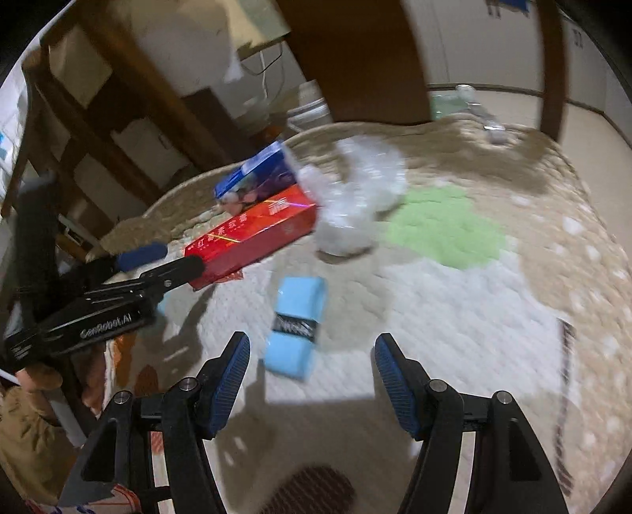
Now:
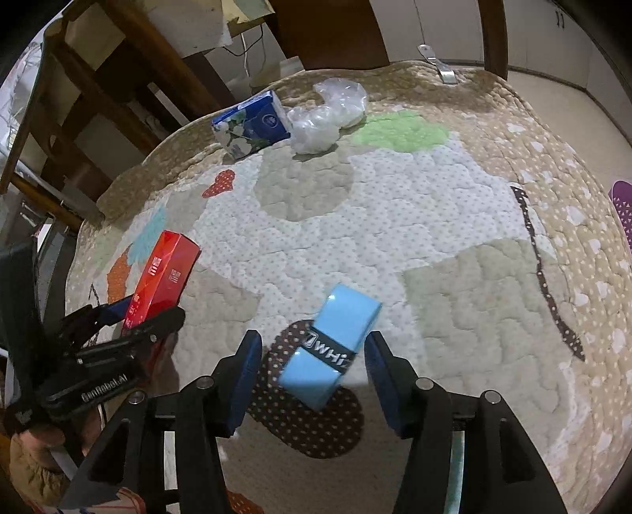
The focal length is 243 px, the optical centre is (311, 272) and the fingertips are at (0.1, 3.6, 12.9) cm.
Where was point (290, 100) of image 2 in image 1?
[313, 159]
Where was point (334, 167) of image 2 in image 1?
[366, 282]
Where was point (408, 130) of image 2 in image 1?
[456, 226]
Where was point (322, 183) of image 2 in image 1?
[351, 303]
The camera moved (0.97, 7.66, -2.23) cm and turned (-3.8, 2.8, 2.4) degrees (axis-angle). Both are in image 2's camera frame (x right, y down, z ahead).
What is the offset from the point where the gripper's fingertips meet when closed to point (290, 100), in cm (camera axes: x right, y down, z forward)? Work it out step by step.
Same point in image 1: (313, 159)
Lens distortion: too large to triangulate
Depth: about 22.7 cm
Right of the camera: about -2.3 cm
Down from the camera: about -19.7 cm
From the fingertips = (right, down, depth) - fingertips = (-2.3, -19.7, 22.7) - (0.1, 3.6, 12.9) = (-2.4, -23.3, 9.8) cm
Between the fingers? no
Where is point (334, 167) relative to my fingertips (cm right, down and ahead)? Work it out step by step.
Same point in image 1: (366, 282)
Lens distortion: too large to triangulate
Depth: about 18.1 cm
Right of the camera: about 1.8 cm
Down from the camera: about -8.4 cm
From the fingertips = (right, down, depth) - fingertips = (1.8, -8.4, 18.1) - (0.1, 3.6, 12.9) = (1.7, -12.0, 5.2) cm
Between the fingers? no
